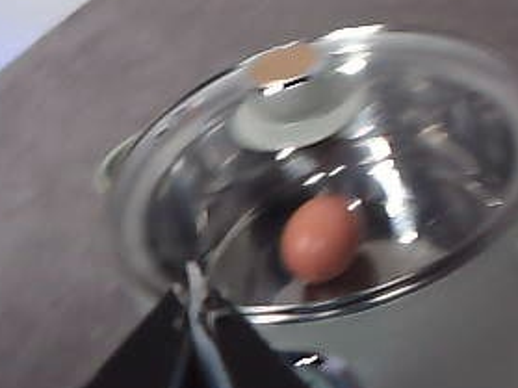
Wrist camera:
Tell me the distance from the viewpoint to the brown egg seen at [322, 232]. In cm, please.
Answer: about 47.4 cm
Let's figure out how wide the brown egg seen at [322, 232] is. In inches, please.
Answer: about 1.8 in
